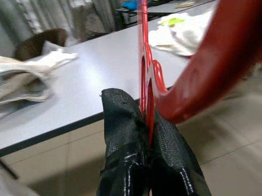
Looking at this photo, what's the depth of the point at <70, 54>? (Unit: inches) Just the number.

25.3

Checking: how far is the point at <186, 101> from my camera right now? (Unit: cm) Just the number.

5.2

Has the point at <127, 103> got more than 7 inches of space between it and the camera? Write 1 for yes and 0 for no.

0

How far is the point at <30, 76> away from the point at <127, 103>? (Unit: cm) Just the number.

36.1

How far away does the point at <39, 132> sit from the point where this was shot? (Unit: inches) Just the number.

10.9

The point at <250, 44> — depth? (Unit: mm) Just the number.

39

